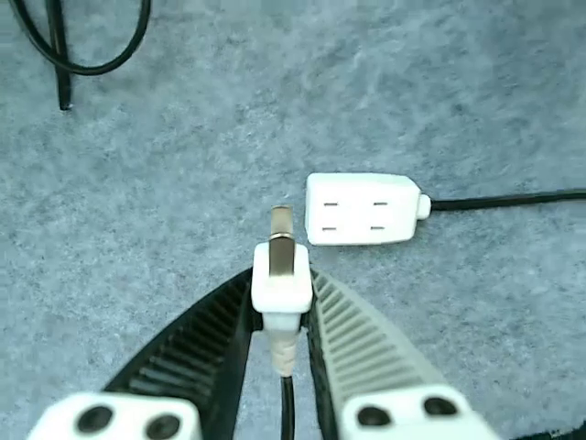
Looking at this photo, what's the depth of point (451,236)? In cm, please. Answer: 20.7 cm.
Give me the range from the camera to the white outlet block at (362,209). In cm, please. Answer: 17.9 cm.
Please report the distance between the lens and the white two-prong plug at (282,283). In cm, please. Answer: 11.7 cm.
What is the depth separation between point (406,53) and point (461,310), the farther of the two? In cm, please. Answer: 5.2 cm.
